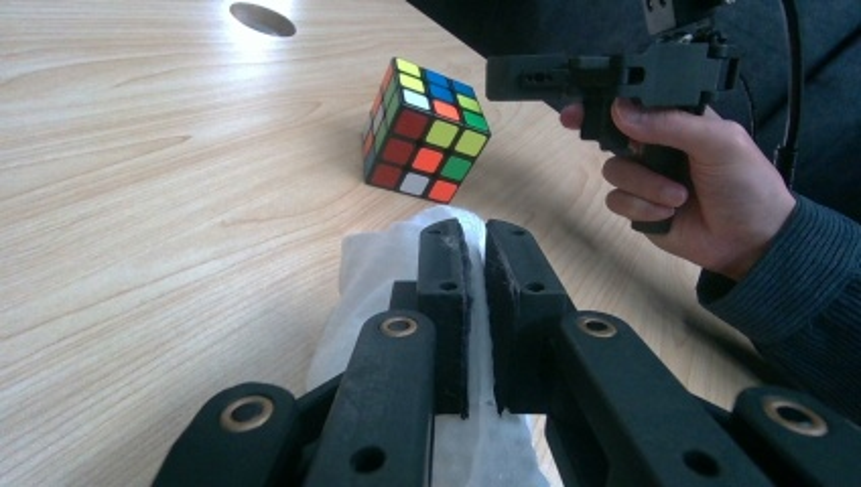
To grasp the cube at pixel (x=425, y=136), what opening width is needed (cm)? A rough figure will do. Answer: The cube at pixel (x=425, y=136): about 7 centimeters.
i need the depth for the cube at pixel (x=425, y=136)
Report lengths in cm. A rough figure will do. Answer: 24 centimeters from the camera.
